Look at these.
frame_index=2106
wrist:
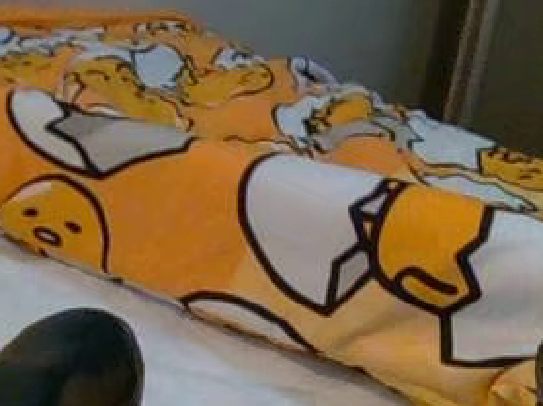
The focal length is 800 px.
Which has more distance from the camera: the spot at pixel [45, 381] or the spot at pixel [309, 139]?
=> spot at pixel [309, 139]
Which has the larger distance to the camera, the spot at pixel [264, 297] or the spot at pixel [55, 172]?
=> spot at pixel [55, 172]
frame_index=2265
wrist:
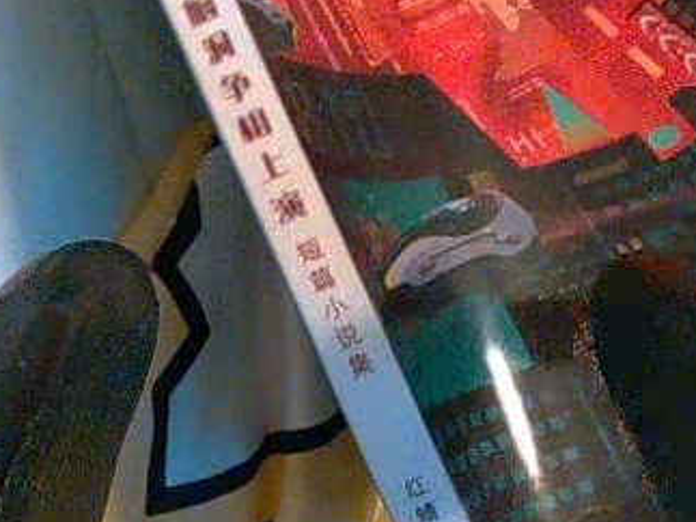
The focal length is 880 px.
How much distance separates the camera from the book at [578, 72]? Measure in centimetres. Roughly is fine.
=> 12
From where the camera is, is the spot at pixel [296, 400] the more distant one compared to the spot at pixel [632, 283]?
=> Yep
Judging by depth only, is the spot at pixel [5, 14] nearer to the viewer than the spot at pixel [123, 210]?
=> Yep
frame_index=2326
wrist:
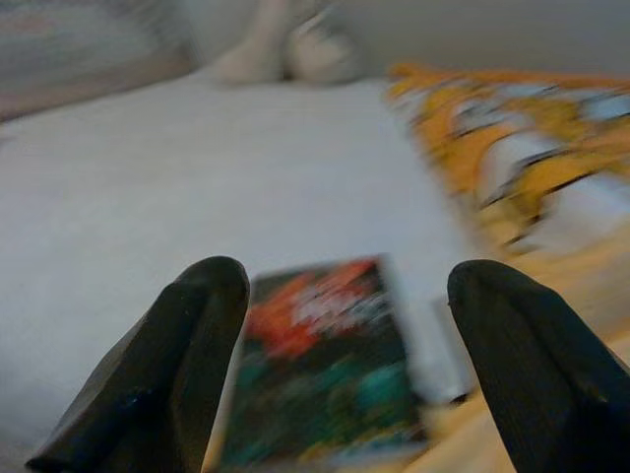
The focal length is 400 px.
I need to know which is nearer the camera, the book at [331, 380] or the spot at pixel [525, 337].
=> spot at pixel [525, 337]
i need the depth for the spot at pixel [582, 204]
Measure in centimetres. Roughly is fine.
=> 33
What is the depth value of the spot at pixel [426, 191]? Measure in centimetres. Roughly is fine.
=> 58
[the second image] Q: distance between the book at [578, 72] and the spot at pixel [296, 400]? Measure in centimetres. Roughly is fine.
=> 12
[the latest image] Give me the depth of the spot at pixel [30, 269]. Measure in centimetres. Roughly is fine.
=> 47
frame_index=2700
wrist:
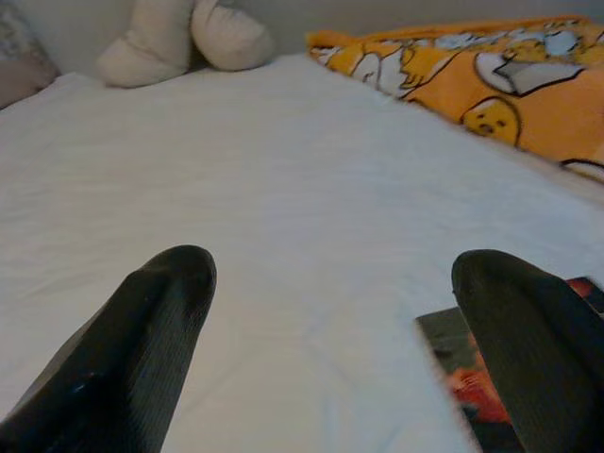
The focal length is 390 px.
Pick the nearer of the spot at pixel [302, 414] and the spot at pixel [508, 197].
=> spot at pixel [302, 414]
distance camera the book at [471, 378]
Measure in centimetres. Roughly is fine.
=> 25
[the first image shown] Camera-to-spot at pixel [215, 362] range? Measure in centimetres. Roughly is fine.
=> 45
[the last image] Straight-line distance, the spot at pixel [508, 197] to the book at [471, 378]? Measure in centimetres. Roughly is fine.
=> 24
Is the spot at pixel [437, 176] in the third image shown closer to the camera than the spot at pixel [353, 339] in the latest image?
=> Nope
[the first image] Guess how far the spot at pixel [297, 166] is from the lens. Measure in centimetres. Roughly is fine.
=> 48
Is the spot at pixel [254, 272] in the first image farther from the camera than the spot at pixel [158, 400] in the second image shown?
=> Yep
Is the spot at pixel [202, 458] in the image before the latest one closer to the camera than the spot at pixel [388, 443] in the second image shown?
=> Yep
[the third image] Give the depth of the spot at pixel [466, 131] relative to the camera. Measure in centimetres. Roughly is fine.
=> 58
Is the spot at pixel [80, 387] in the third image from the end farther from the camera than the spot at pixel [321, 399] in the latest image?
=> Nope
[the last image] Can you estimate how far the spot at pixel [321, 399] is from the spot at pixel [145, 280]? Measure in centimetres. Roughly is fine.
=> 22
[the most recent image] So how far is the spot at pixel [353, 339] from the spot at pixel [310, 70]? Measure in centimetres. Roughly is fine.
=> 79
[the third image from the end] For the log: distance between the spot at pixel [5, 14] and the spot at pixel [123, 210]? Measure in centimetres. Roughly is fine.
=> 5
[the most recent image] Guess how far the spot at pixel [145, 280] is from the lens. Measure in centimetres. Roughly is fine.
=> 8
